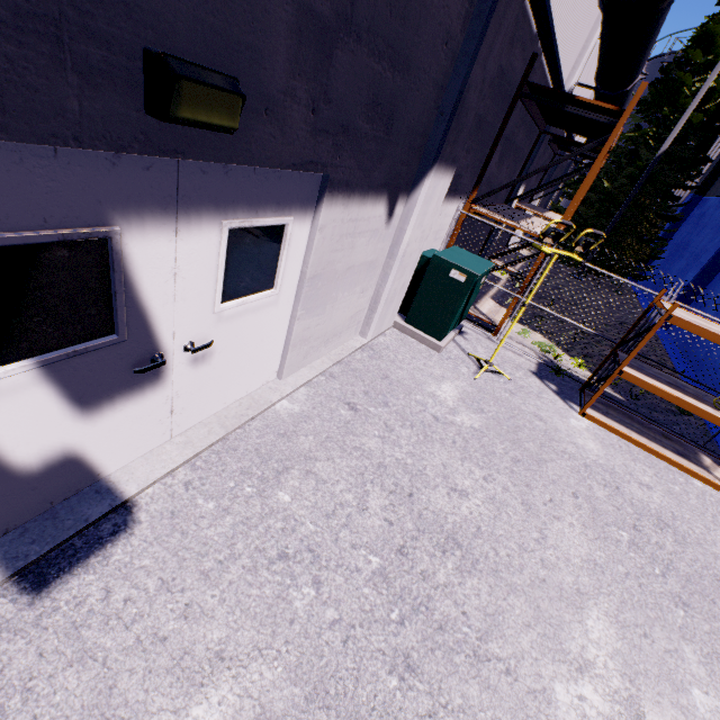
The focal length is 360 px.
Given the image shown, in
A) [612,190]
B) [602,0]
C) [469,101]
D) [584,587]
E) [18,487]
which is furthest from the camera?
[612,190]

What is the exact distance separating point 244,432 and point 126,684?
2.09 m

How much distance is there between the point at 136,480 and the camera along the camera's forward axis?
3053 mm

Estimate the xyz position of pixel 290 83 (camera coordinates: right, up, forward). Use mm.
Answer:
(-471, 1879, 2449)

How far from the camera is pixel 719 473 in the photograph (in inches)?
240

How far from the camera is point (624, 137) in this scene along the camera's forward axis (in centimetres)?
1770

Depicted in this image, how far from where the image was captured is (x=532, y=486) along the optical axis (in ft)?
15.0

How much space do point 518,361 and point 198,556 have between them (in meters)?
6.70

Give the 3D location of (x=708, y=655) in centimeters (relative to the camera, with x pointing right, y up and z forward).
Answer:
(330, -280, 341)

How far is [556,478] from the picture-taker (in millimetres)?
4824

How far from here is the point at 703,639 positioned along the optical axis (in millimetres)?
3533

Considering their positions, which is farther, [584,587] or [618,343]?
[618,343]

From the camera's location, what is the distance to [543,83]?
8008 mm

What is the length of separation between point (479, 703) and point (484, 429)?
318 cm

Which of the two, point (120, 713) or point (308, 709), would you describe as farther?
point (308, 709)

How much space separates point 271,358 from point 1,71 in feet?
10.3

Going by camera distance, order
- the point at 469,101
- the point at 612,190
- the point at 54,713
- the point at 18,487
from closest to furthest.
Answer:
the point at 54,713 < the point at 18,487 < the point at 469,101 < the point at 612,190

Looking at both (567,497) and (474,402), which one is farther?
(474,402)

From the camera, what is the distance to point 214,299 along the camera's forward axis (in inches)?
118

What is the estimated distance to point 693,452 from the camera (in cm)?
639

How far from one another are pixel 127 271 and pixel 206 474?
1.96 meters

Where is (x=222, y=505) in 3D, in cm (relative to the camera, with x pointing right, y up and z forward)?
(-121, -128, 316)

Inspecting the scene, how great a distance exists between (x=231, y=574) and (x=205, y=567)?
0.66ft
